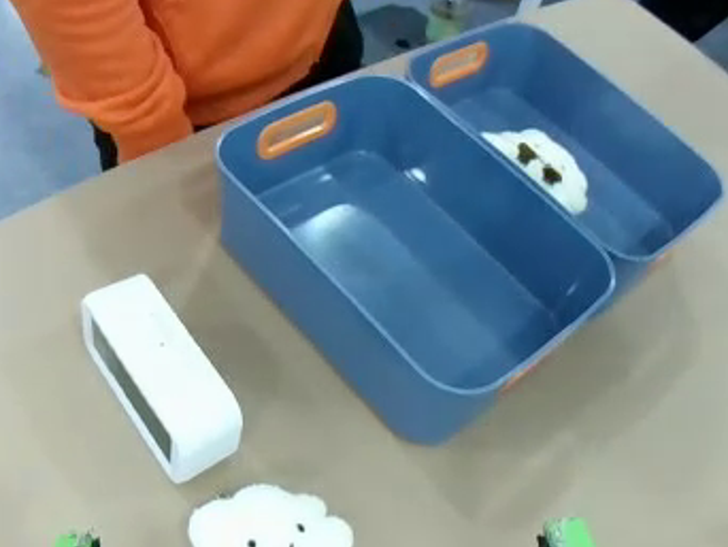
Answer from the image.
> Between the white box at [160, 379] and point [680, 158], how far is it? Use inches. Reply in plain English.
Straight line: 20.6 inches.
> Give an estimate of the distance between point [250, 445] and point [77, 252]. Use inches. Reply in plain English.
Around 8.5 inches, point to point.
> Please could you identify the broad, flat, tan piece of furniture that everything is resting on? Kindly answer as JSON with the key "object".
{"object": "table"}
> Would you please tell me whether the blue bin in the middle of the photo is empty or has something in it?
It is empty
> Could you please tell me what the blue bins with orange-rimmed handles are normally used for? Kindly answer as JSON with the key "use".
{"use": "storing and carrying things"}
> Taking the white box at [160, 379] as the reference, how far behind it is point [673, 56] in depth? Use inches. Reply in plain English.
Just about 20.9 inches.
